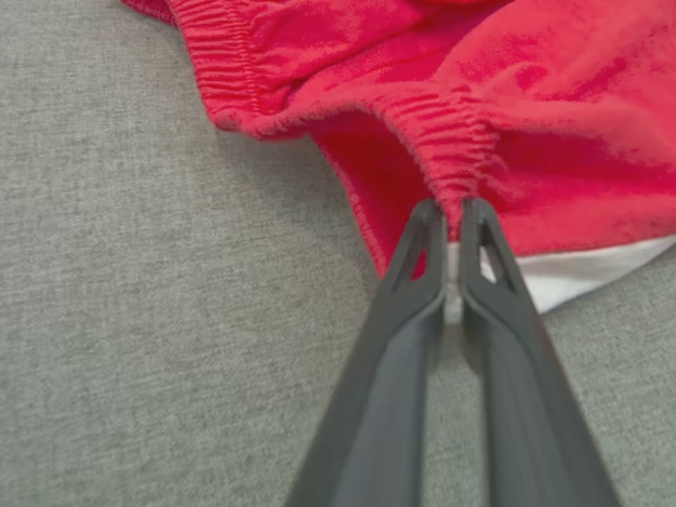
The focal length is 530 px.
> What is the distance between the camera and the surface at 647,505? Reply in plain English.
From where the picture was taken, the surface at 647,505 is about 13.5 centimetres away.
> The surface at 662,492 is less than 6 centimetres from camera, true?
no
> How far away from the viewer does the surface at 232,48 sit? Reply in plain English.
Measured from the camera, the surface at 232,48 is 16.6 centimetres away.
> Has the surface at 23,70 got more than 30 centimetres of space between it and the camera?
no
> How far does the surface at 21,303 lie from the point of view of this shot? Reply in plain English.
The camera is separated from the surface at 21,303 by 14.7 centimetres.
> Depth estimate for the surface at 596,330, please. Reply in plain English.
Measured from the camera, the surface at 596,330 is 15.1 centimetres away.
